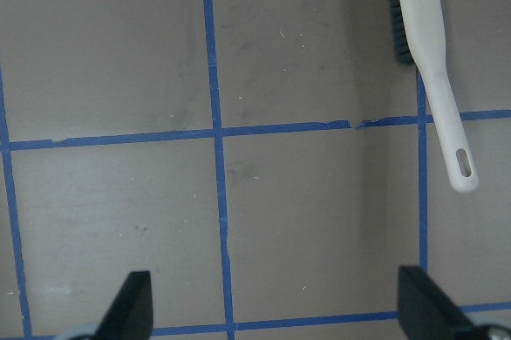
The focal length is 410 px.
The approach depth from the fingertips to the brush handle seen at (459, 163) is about 23.6 centimetres.
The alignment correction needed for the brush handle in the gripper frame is 19.8 centimetres right and 0.3 centimetres up.
